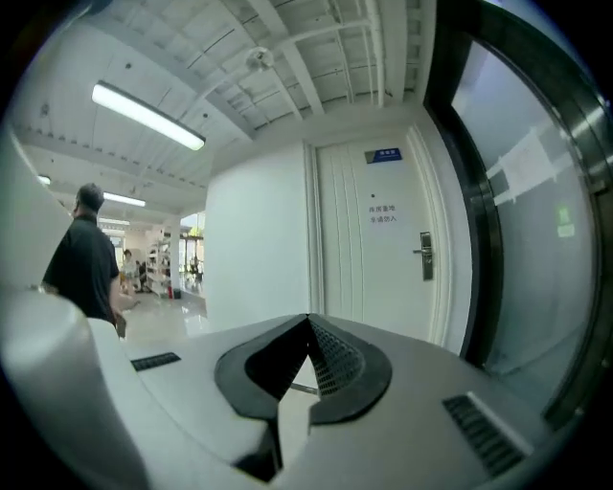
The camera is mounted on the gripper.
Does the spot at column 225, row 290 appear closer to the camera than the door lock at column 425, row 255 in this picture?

no

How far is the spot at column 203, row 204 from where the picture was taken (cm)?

roughly 259.4 cm

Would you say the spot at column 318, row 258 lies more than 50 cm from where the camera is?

yes

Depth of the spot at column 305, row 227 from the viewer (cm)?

roughly 113.7 cm

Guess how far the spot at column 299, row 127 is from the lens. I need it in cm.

roughly 124.1 cm

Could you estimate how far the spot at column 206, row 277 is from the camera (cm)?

roughly 159.1 cm

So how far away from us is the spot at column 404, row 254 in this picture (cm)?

roughly 89.5 cm

